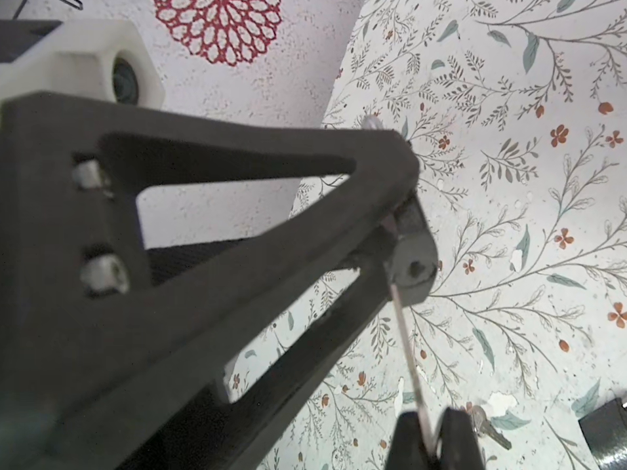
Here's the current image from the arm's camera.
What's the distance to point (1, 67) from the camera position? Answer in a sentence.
Point (1, 67) has a depth from the camera of 0.144 m.
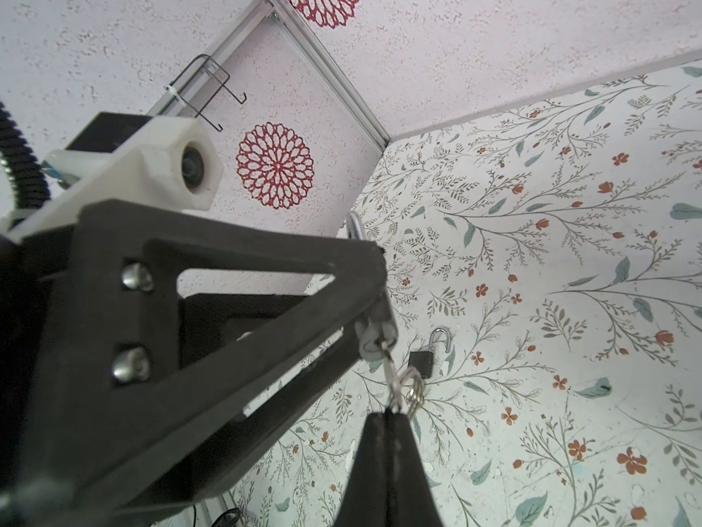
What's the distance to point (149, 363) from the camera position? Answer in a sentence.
Point (149, 363) has a depth from the camera of 0.079 m.
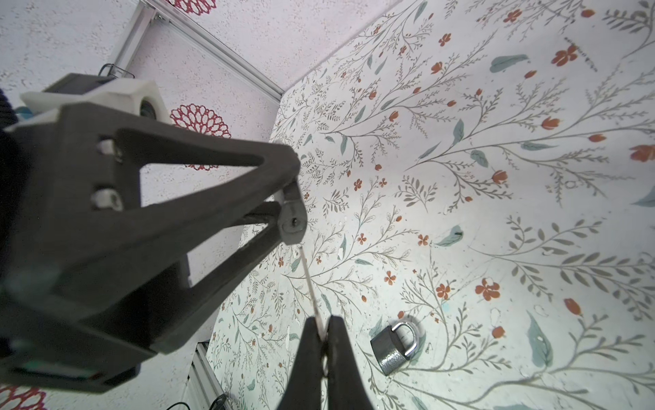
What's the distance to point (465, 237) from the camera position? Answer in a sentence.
Point (465, 237) has a depth from the camera of 0.214 m.
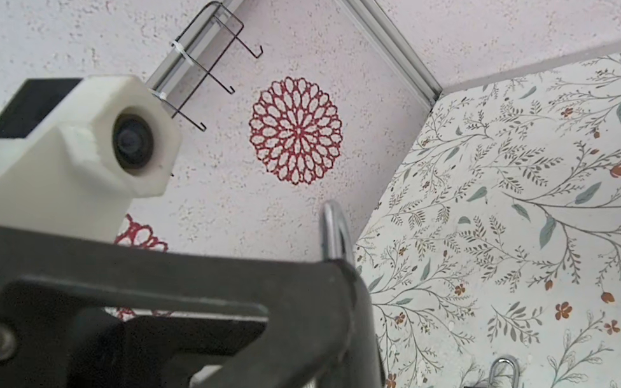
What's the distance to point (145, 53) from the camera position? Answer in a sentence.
Point (145, 53) has a depth from the camera of 0.658 m.
